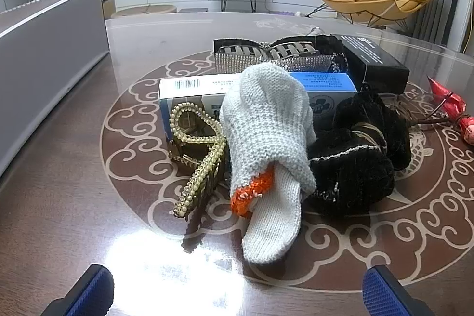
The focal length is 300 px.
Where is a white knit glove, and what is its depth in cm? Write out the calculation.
Pixel: (268, 148)
Edges: (231, 167), (308, 157)
Span in the image = √((308 - 231)² + (167 - 157)²) = 78 px
True span ≈ 3.9 cm
Distance from the camera = focal length · true span / span in the image = 300 · 3.9 / 78 = 15.0 cm
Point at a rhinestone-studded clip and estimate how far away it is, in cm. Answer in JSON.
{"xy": [268, 54], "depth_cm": 22.0}
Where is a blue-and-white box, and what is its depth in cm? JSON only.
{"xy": [196, 95], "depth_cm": 18.7}
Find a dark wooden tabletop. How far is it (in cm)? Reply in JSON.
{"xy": [61, 215], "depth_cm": 17.0}
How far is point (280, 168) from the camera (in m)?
0.144
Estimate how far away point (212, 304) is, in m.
0.135
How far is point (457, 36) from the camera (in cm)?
166.7
